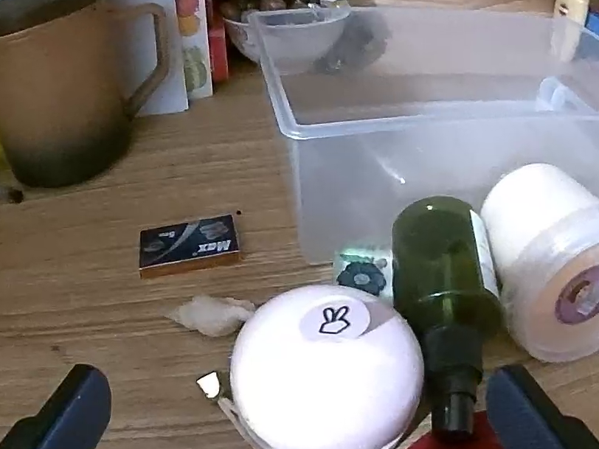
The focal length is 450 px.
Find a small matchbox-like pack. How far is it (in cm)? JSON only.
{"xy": [192, 243], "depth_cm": 20.8}
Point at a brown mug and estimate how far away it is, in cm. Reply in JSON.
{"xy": [56, 81], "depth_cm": 20.9}
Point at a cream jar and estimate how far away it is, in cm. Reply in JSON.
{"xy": [569, 262], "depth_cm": 13.3}
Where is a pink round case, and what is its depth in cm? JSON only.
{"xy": [327, 380], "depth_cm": 12.1}
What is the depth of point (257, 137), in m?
0.290
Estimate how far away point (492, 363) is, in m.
0.166
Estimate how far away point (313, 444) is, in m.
0.118
